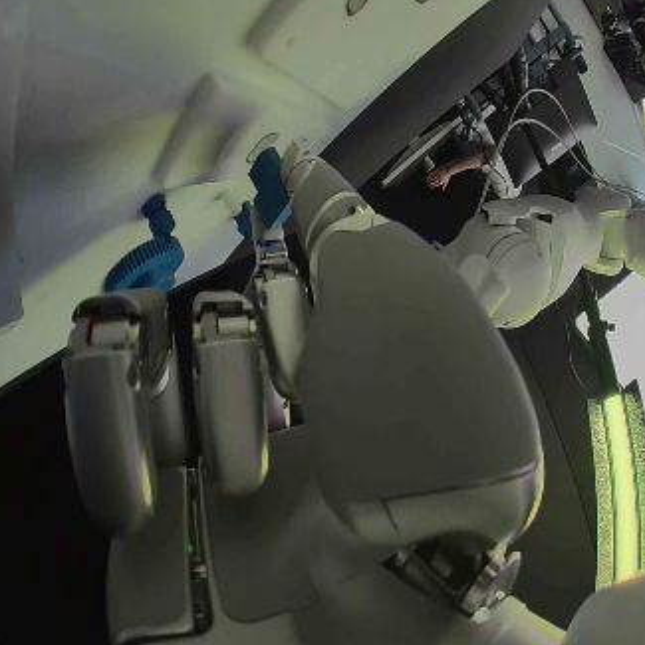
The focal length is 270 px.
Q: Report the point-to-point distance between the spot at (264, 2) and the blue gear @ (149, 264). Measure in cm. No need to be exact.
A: 14
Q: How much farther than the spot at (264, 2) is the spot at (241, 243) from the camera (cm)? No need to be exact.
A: 26
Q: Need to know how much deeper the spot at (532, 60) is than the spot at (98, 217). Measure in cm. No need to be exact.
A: 65
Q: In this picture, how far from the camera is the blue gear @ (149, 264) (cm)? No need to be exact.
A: 15
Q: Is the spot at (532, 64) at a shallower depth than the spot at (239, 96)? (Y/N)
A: N
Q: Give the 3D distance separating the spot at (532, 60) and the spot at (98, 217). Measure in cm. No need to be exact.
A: 157
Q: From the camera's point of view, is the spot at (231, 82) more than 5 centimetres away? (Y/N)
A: Y
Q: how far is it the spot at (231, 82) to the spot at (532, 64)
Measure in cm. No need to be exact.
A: 151
